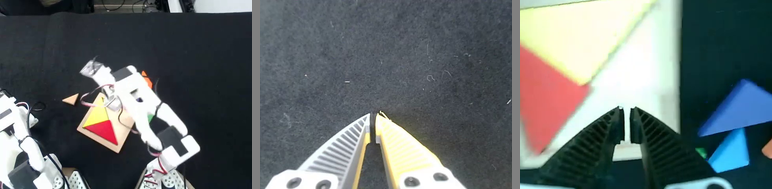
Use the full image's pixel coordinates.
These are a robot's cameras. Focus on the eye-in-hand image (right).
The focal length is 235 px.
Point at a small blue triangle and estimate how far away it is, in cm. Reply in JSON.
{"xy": [732, 151], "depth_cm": 17.6}
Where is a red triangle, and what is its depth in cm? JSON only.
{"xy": [533, 87], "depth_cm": 15.8}
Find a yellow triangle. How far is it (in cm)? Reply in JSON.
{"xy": [579, 34], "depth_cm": 14.1}
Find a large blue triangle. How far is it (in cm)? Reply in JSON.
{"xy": [742, 107], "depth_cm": 16.1}
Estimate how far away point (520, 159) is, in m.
0.183
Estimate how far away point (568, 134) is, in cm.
17.5
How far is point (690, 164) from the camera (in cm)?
8.9
